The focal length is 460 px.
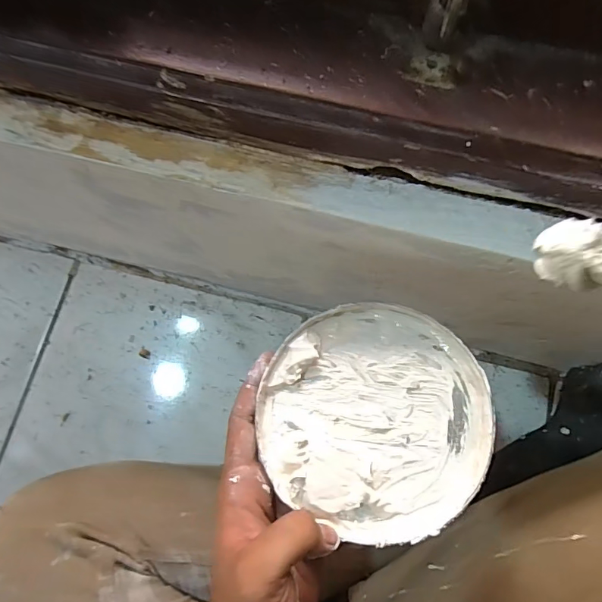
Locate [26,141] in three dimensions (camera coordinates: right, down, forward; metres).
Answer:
(-0.187, -0.109, 0.311)

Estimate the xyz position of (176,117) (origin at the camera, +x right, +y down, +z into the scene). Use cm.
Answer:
(-8.1, -11.9, 29.5)

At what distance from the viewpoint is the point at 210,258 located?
19.07 inches

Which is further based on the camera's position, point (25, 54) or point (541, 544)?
point (541, 544)

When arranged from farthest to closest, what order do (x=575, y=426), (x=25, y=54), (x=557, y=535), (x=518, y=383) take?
(x=518, y=383), (x=575, y=426), (x=557, y=535), (x=25, y=54)

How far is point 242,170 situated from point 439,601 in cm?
38.6

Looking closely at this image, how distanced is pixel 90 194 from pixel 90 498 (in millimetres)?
242

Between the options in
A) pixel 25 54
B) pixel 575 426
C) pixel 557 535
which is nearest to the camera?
pixel 25 54

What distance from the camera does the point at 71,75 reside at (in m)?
0.291

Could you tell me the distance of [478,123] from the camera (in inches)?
10.15

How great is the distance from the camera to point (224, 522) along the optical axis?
27.8 cm

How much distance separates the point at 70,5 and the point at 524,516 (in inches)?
20.17

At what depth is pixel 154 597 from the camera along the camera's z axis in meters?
0.331

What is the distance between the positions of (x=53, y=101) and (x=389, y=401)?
311 millimetres

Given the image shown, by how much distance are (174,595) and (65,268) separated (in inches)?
16.97

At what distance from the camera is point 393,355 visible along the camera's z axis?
322mm

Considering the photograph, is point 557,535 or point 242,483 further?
point 557,535

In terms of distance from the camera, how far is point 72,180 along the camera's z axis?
349mm

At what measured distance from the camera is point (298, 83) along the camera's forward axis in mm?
266

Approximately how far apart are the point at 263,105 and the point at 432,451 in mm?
243

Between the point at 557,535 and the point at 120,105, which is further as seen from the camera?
the point at 557,535

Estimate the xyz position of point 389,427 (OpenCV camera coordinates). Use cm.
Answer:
(5.9, 8.4, 30.5)

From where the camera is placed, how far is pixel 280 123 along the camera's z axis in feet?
0.907
